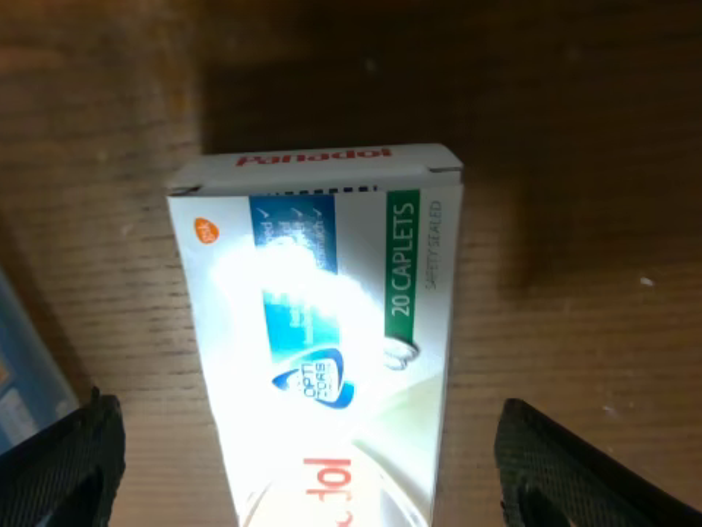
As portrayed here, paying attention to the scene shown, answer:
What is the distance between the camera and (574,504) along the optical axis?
72mm

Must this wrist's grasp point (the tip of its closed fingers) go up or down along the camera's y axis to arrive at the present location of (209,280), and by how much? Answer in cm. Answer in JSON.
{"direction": "up", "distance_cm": 3.1}

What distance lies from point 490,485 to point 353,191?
11.7 centimetres

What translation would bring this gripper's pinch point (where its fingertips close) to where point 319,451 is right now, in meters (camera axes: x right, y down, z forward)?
(0.002, 0.007, 0.011)

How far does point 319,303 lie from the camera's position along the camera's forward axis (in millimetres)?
85

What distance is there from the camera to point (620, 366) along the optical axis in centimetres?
12.7

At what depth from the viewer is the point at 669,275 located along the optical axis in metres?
0.114

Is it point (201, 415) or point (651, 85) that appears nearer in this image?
point (651, 85)

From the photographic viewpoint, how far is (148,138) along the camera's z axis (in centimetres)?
9.8

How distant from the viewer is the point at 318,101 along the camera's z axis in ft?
0.311

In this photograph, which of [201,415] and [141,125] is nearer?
[141,125]

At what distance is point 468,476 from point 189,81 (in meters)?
0.134

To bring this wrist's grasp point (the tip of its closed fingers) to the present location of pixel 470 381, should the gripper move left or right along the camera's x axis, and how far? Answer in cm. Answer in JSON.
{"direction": "right", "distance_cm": 4.0}

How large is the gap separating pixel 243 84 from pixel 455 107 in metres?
0.042

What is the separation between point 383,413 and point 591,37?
3.23 inches

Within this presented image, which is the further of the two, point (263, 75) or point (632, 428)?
point (632, 428)

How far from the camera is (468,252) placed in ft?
0.366

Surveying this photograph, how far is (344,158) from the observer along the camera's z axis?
0.288 feet

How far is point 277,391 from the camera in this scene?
9.6 centimetres

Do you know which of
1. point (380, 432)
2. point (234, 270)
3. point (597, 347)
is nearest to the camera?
point (234, 270)

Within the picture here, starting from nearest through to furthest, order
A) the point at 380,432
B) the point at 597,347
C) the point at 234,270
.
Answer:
1. the point at 234,270
2. the point at 380,432
3. the point at 597,347

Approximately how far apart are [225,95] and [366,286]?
0.158ft

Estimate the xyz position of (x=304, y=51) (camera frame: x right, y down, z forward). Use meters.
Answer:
(-0.009, -0.041, 0.090)

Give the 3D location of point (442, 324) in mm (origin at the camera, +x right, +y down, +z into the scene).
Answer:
(16, 11, 89)

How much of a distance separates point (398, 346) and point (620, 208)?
58 millimetres

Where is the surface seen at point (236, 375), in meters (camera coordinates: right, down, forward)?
(-0.023, 0.023, 0.094)

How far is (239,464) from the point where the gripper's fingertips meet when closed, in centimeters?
2.5
